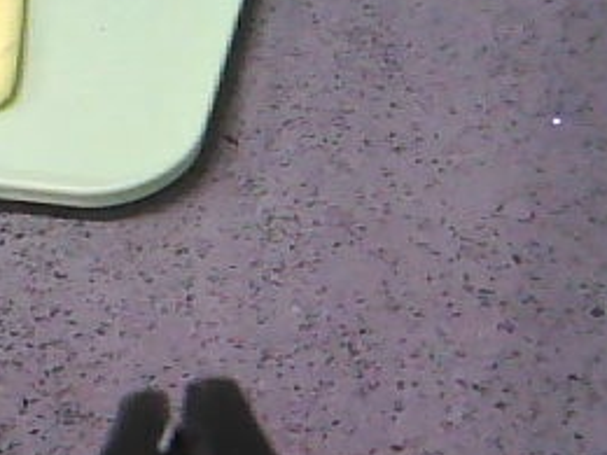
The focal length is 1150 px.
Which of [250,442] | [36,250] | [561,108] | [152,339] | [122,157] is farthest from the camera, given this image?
[561,108]

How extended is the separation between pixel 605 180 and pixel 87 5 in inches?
7.73

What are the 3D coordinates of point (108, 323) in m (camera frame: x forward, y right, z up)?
(0.323, -0.055, -0.027)

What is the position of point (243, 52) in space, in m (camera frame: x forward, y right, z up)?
(0.411, -0.021, 0.063)

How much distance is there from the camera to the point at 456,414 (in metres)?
0.305

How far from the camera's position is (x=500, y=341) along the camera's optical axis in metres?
0.322

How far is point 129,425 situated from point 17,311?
0.231 meters

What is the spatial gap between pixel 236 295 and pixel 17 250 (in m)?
0.069

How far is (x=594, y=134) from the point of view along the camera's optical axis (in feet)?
1.253

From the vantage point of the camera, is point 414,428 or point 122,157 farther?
point 122,157

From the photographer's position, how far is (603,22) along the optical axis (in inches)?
16.71

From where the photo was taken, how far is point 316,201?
14.11 inches

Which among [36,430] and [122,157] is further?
[122,157]

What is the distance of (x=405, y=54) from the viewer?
0.410m

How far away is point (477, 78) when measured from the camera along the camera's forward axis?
401 millimetres

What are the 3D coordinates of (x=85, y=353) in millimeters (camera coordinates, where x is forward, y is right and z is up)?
(316, -60, -35)

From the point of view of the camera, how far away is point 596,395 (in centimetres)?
31.2

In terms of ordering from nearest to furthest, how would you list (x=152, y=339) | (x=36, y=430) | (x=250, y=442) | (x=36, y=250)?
(x=250, y=442), (x=36, y=430), (x=152, y=339), (x=36, y=250)

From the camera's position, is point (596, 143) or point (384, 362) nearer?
point (384, 362)

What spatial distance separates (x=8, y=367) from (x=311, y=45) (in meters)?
0.168

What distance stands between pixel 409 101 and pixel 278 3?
73 millimetres

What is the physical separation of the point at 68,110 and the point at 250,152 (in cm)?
6.5

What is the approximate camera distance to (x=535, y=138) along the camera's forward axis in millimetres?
380
